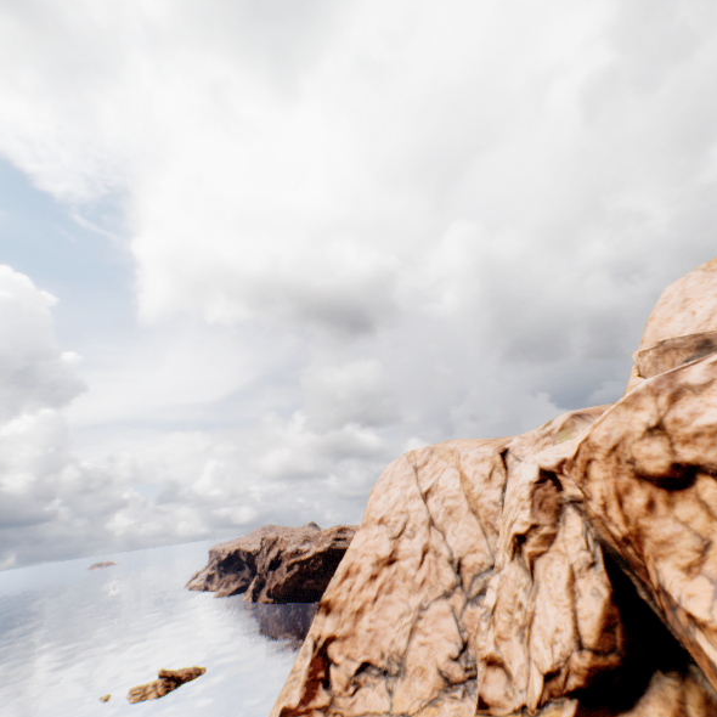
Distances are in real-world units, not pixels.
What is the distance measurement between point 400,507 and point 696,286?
1557 inches

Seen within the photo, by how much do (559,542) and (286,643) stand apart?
6588cm

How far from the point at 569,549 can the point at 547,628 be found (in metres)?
3.96

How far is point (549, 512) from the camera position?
2256 centimetres

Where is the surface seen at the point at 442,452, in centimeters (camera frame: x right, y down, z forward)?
(1105, 1232, 4990)

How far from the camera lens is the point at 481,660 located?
76.3 feet

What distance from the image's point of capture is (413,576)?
42680 mm

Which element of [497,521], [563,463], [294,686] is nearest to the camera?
[563,463]

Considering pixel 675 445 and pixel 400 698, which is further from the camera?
pixel 400 698

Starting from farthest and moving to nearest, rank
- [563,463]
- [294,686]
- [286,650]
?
1. [286,650]
2. [294,686]
3. [563,463]

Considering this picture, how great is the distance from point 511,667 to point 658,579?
11.9 meters

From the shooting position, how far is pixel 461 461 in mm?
43008

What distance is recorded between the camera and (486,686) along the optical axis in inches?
870

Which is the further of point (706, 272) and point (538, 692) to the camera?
point (706, 272)

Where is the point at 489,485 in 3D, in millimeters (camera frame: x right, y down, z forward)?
(13127, 12784, 38398)

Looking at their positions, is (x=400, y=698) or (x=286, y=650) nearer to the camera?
(x=400, y=698)

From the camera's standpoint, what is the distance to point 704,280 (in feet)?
118

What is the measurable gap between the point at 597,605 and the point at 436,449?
34.1m

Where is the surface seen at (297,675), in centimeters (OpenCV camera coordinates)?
(-629, 3321, 4094)

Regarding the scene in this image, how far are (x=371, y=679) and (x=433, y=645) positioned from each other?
9.12 metres

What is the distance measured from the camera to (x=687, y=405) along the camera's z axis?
14.7 meters

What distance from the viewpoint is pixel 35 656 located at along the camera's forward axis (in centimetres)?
8086

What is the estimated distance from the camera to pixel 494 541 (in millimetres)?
36077
